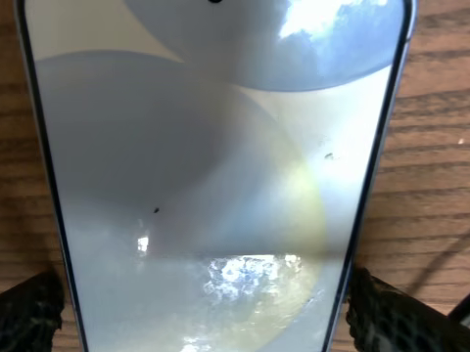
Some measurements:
fingertips—the phone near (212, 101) distance?

Approximately 0.056m

